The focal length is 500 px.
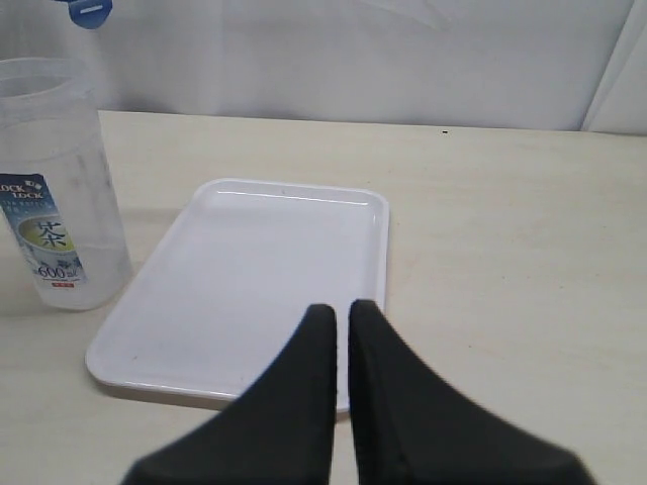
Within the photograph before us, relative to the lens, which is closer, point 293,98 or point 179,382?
point 179,382

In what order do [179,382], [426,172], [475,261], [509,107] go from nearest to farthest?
1. [179,382]
2. [475,261]
3. [426,172]
4. [509,107]

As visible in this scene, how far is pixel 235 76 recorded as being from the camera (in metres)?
0.69

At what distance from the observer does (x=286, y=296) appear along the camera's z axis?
39.9 cm

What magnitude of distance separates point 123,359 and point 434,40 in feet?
1.69

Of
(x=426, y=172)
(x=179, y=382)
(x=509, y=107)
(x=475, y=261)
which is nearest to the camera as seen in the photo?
(x=179, y=382)

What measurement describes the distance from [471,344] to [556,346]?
61 millimetres

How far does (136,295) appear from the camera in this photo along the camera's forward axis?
39.2cm

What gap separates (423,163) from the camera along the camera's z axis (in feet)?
2.00

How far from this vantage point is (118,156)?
607 millimetres

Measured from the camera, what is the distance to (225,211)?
502 millimetres

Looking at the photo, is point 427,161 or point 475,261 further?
point 427,161

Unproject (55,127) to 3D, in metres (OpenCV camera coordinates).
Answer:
(-0.160, -0.057, 0.301)

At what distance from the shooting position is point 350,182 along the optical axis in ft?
1.85

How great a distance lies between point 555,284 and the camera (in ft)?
1.38

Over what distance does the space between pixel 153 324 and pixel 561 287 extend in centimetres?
32.9

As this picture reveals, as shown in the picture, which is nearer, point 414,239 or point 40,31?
point 414,239

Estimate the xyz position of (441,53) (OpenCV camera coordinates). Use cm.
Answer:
(15.2, -21.7, 64.1)

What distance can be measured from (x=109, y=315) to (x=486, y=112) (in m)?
0.54

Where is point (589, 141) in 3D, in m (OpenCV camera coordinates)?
(0.355, -0.107, 0.668)

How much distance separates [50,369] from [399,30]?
0.53 metres

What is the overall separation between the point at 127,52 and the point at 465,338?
1.912 feet

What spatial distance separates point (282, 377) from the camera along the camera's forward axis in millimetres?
81
